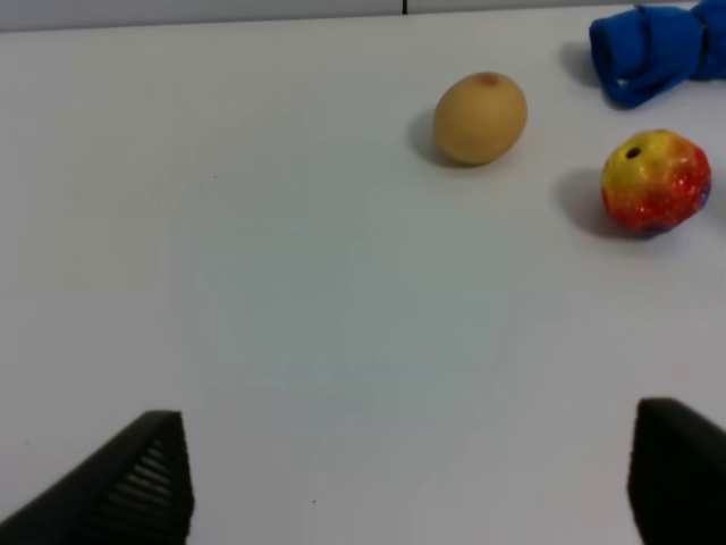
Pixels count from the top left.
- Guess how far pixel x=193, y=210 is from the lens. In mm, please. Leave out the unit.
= 510
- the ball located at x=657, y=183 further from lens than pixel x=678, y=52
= No
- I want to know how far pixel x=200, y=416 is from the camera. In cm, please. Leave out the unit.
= 40.5
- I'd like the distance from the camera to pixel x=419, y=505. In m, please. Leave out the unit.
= 0.371
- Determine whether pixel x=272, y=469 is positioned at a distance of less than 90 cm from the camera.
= Yes
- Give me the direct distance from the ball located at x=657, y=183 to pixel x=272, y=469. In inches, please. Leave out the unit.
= 11.5
